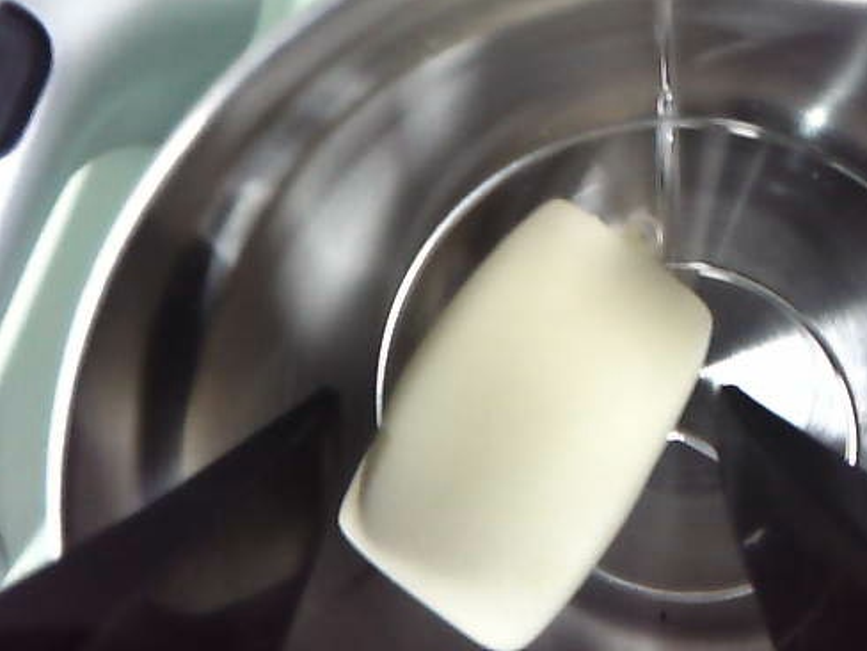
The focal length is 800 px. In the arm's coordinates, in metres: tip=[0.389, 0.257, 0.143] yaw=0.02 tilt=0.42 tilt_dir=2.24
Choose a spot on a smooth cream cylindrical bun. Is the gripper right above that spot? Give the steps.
Smooth cream cylindrical bun: pixel (528, 490)
Spot straight below the gripper: (530, 414)
Error right in the image: about 0.005 m
Error up in the image: about -0.004 m
Image right, in the arm's axes = (cos(yaw), sin(yaw)) = (cos(0.02), sin(0.02)) = (1.000, 0.020)
Image up, in the arm's axes = (-sin(yaw), cos(yaw)) = (-0.020, 1.000)
Move = error right * image right + error up * image up = 0.005 * (1.000, 0.020) + (-0.004) * (-0.020, 1.000) = (0.005, -0.004) m
New position = tip + move = (0.389, 0.257) + (0.005, -0.004) = (0.394, 0.253) m
Length of the move = sqrt(0.005^2 + (-0.004)^2) = 0.006 m
Lined up (within 0.02 m)? 0.006 < 0.02, so yes
